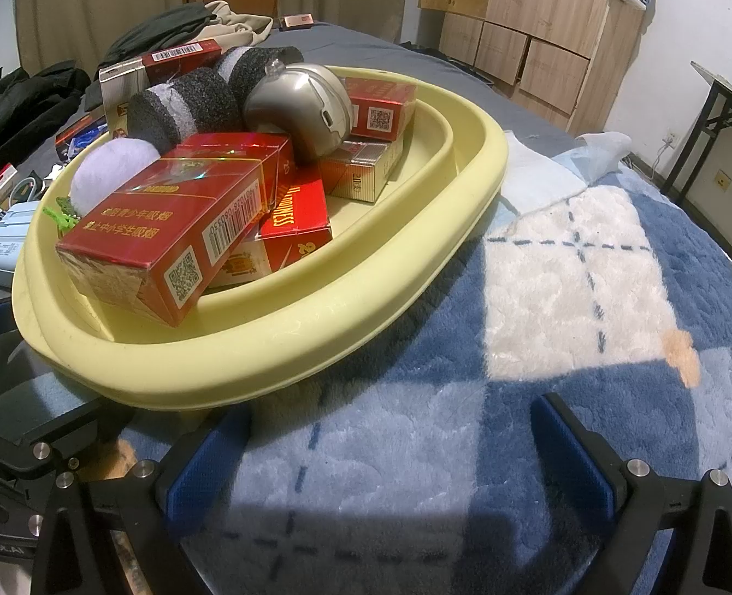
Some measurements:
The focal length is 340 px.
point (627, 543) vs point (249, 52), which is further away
Point (249, 52).

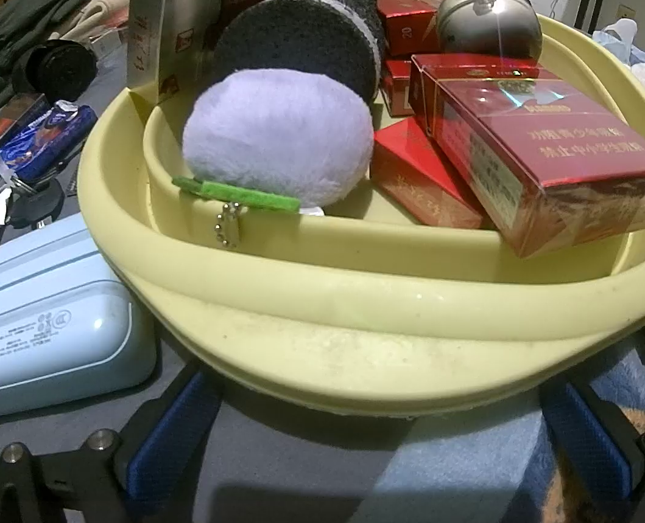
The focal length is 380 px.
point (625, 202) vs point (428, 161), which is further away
Point (428, 161).

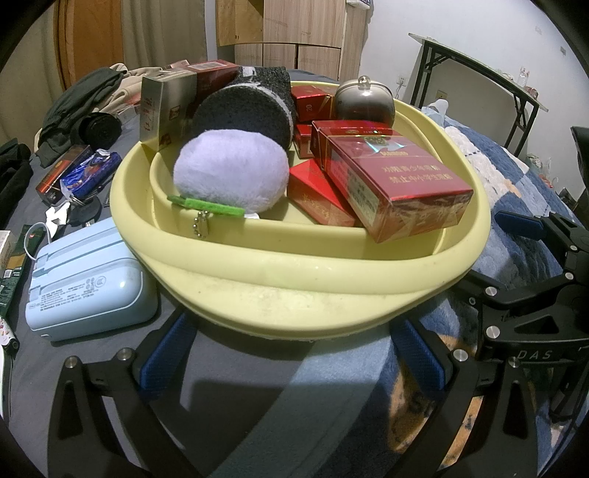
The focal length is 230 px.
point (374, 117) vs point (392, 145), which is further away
Point (374, 117).

